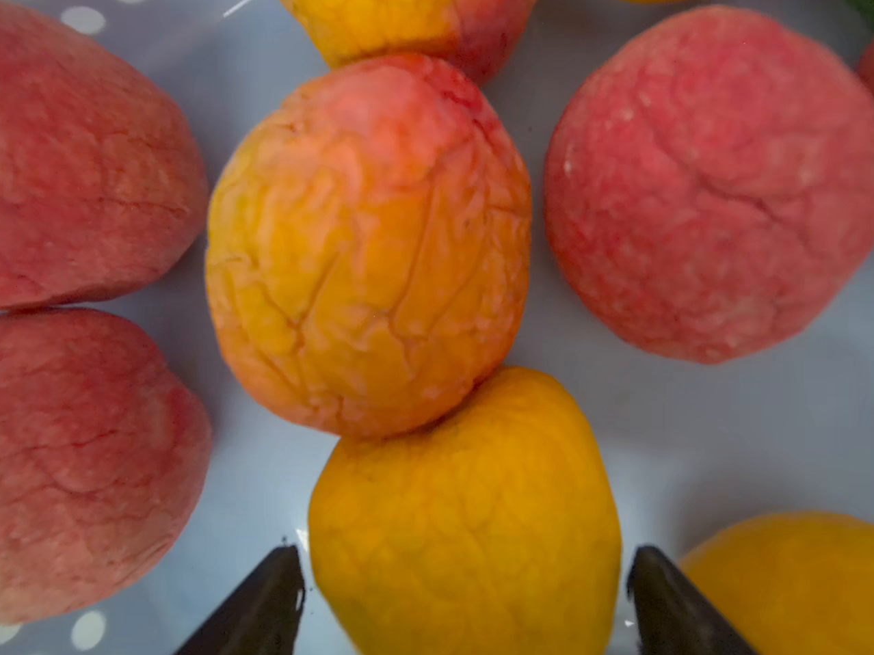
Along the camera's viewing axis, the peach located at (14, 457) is 3 inches out.
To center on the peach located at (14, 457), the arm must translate left.
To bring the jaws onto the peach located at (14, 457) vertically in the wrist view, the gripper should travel 1 inch up.
